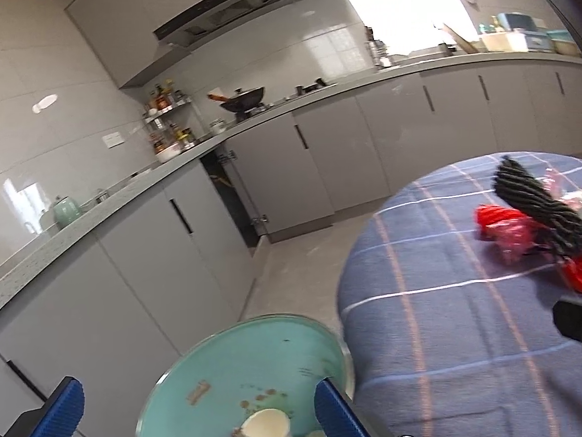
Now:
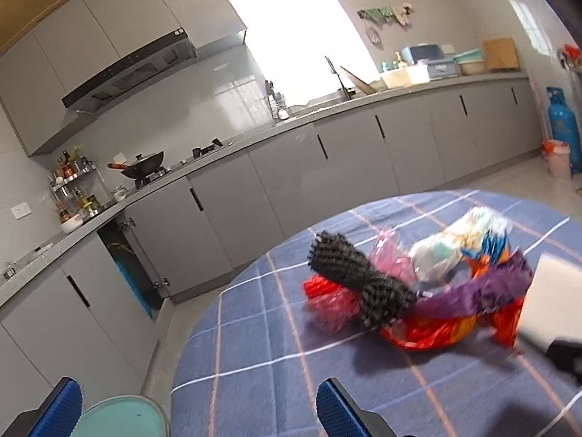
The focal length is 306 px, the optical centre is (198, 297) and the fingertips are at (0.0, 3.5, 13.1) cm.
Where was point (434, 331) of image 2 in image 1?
out of view
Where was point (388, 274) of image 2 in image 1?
[571, 207]
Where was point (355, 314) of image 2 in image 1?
[538, 245]
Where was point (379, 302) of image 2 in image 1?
[571, 231]
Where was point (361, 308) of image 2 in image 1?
[553, 236]
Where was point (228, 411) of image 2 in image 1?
[432, 332]
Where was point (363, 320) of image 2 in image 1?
[556, 248]
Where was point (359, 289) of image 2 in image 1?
[547, 217]
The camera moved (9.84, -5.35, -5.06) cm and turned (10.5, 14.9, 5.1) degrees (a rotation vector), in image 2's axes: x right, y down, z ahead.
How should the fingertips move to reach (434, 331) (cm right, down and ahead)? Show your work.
Same point in image 1: out of view, so can't triangulate
Depth by eye ≈ 19.6 cm
Right of the camera ≈ 19.6 cm
Down from the camera ≈ 2.8 cm
Offset = (right, down, depth) - fingertips = (19.6, 2.8, 19.6) - (0.0, 3.5, 13.1) = (19.6, -0.7, 6.5) cm
Between the fingers? no
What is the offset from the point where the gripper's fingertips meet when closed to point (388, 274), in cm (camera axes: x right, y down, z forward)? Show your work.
Same point in image 1: (571, 207)
Lens distortion: too large to triangulate
Depth by eye ≈ 24.2 cm
Right of the camera ≈ 17.5 cm
Down from the camera ≈ -2.2 cm
Offset = (right, down, depth) - fingertips = (17.5, -2.2, 24.2) - (0.0, 3.5, 13.1) = (17.5, -5.7, 11.1) cm
Between the fingers? no
